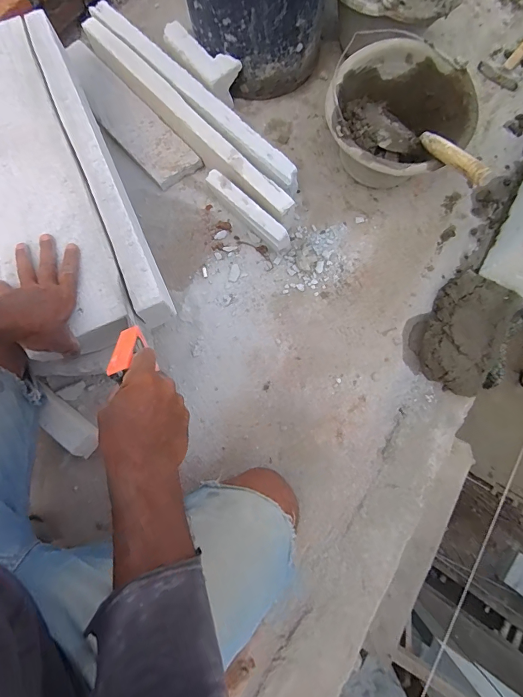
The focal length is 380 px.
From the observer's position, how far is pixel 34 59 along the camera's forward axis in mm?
600

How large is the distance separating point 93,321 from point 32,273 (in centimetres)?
10.8

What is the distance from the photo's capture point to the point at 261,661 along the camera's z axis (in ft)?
2.11

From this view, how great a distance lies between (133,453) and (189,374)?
0.35m

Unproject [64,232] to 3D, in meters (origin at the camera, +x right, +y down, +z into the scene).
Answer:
(-0.290, -0.172, 0.554)

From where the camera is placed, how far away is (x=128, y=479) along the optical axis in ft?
1.13

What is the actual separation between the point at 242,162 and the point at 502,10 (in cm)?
77.2

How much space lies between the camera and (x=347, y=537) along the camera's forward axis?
2.192ft

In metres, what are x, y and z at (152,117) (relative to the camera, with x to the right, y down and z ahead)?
(-0.229, -0.486, 0.766)

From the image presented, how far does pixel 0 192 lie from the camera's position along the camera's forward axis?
572mm

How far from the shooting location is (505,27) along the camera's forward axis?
0.82 meters

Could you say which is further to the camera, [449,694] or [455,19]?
[449,694]

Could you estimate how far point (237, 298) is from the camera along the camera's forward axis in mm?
730

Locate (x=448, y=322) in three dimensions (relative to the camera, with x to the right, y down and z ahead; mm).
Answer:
(338, -49, 690)

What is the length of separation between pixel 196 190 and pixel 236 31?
0.960 ft

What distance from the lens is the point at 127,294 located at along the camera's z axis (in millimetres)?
543

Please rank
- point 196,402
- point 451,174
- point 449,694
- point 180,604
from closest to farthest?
point 180,604
point 196,402
point 451,174
point 449,694

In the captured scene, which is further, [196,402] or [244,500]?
[196,402]

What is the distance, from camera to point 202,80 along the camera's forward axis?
720mm

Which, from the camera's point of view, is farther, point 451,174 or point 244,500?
point 451,174

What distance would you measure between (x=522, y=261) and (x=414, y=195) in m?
0.26

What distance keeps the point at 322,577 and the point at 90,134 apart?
79.7 cm

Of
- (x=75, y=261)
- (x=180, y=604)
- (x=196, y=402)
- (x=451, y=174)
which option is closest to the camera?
(x=180, y=604)
